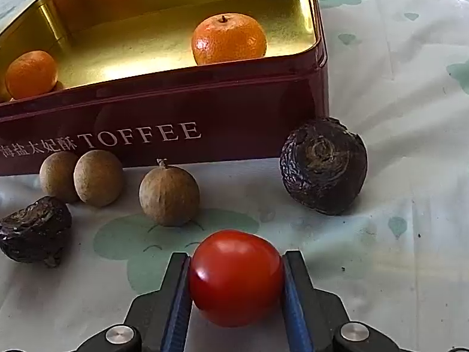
Q1. With only the camera's flash as light, would the mandarin at <226, 37> receive more flash light than the red tomato at <236, 275>?
A1. No.

Q2. In the OpenGL convention, where the camera looks down the negative z axis, which object has the more negative z value, the mandarin at <226, 37> or the red tomato at <236, 275>?
A2. The mandarin.

